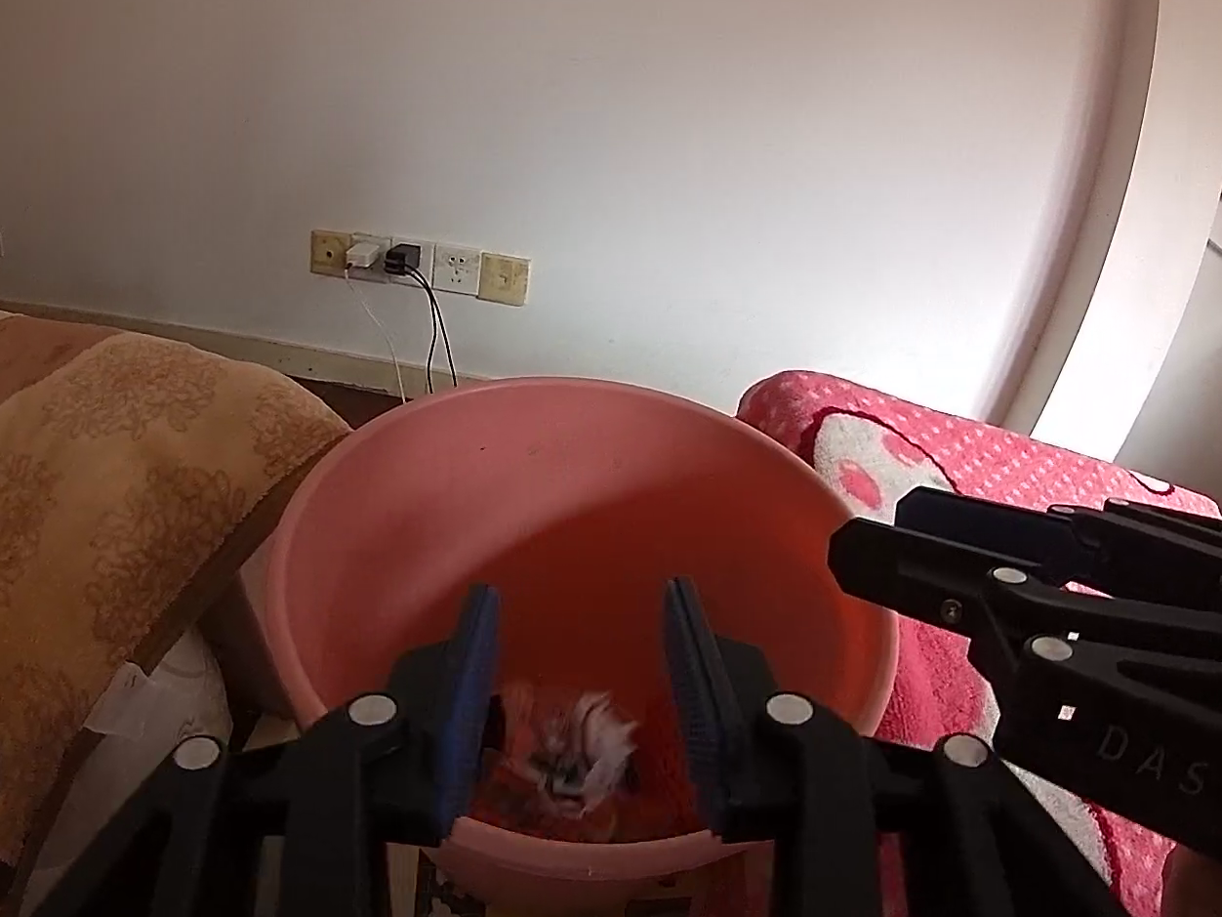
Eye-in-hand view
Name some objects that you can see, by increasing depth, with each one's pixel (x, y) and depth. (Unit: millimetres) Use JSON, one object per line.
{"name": "pink plastic basin", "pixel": [579, 501], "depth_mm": 313}
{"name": "black plug", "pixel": [402, 259], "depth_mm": 964}
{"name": "wall power outlet", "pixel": [455, 269], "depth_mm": 1017}
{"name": "wall power outlet", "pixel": [505, 279], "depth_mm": 1021}
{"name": "wall power outlet", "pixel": [328, 250], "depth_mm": 1029}

